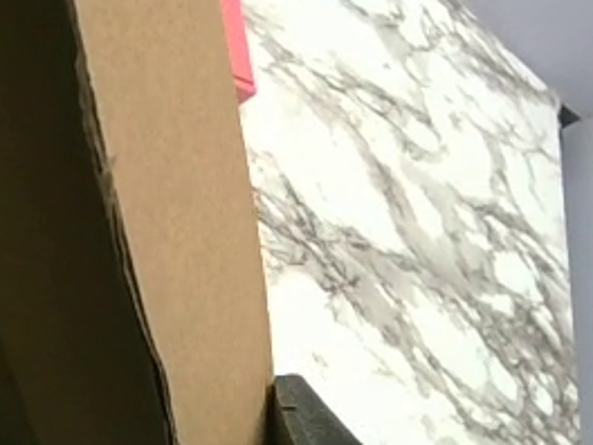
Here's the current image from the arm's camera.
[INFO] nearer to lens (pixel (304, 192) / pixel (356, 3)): pixel (304, 192)
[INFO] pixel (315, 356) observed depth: 49 centimetres
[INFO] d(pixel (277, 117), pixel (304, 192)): 5 centimetres
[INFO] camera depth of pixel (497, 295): 65 centimetres
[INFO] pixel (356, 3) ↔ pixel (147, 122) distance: 62 centimetres
